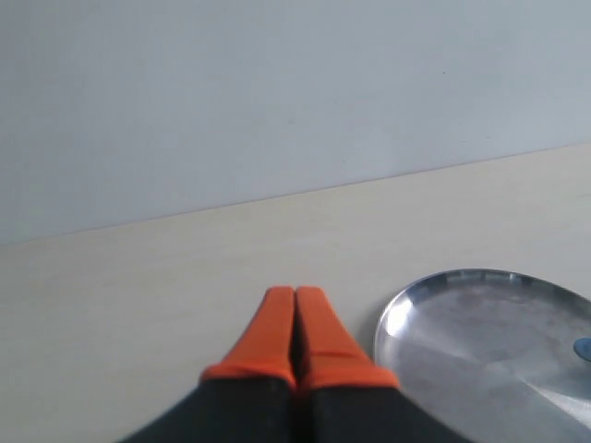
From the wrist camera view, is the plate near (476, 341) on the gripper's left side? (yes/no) No
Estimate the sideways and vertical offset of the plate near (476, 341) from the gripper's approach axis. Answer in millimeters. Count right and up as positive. 183, -224
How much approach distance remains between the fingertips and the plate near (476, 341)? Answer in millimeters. 283
